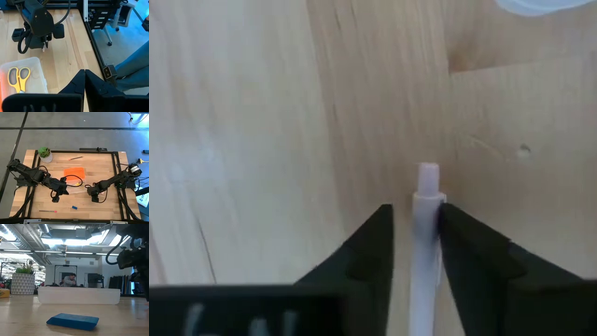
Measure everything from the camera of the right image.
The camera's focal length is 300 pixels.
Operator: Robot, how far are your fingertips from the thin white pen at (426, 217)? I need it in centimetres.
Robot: 0.3 centimetres.
